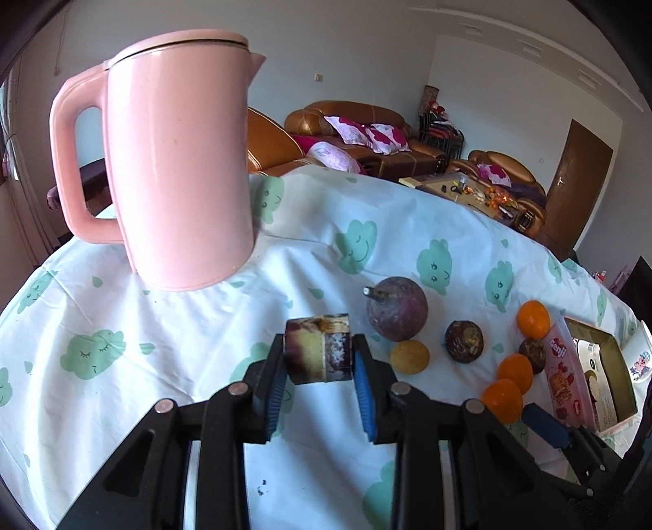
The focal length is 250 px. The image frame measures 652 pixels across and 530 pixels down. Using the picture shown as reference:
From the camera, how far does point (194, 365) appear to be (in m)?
0.152

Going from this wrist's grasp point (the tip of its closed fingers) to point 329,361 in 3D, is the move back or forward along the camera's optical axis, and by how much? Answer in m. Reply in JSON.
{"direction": "back", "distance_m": 0.028}

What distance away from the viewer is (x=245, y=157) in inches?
7.83

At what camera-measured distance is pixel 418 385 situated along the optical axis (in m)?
0.165

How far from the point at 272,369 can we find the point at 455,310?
0.696 ft

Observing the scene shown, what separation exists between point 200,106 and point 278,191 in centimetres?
15.1

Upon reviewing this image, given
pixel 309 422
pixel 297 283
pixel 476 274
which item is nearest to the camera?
pixel 309 422

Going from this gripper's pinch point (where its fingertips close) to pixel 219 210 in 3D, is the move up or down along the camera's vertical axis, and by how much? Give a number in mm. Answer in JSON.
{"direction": "up", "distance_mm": 91}

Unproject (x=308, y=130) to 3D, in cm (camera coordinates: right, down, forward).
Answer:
(-9.4, -138.2, 202.7)

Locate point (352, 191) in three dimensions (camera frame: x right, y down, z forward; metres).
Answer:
(0.038, -0.097, 0.266)

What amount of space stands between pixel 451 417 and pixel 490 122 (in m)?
4.598

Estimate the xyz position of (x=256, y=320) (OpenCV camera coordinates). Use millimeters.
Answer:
(-48, 32, 185)

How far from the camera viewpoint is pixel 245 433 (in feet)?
0.208

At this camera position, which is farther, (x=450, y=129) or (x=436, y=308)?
(x=450, y=129)

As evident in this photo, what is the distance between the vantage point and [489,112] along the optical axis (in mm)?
2635

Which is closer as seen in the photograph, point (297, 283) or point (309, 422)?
point (309, 422)

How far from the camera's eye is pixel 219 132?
0.492 feet

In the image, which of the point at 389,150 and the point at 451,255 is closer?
the point at 451,255

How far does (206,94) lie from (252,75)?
0.201 feet

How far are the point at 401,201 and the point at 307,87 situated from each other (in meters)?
2.614

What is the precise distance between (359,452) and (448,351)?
11.6cm

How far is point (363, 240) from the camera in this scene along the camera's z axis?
259 millimetres

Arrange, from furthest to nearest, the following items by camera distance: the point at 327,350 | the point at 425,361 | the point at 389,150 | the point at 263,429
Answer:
the point at 389,150 → the point at 425,361 → the point at 327,350 → the point at 263,429

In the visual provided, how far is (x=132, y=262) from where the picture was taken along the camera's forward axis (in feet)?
0.644

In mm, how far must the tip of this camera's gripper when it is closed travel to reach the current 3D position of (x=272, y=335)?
59

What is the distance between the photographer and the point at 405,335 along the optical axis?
17.1 centimetres

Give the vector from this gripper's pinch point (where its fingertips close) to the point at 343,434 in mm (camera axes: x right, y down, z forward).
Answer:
(15, 60, 0)
